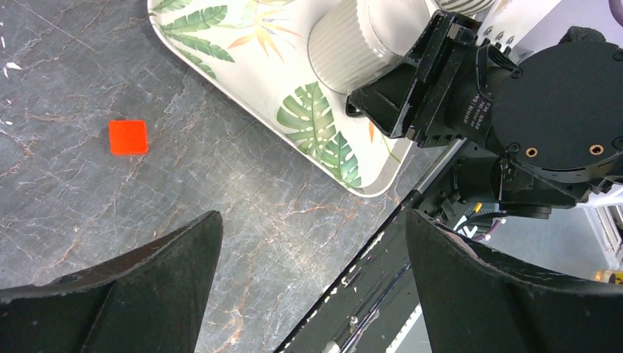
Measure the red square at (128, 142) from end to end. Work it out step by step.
Actual span ≈ 2.6 cm
Endpoints: (127, 120), (129, 154)
Span in the image = √((129 − 127)² + (154 − 120)²) = 34 px
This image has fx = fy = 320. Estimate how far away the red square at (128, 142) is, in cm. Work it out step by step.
Depth = focal length × actual span / span in the image = 320 × 2.6 / 34 = 24.5 cm
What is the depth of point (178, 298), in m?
0.10
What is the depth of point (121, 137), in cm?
24.3
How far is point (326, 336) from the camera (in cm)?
35.2
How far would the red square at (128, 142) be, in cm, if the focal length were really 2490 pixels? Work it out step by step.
Depth = focal length × actual span / span in the image = 2490 × 2.6 / 34 = 190.4 cm
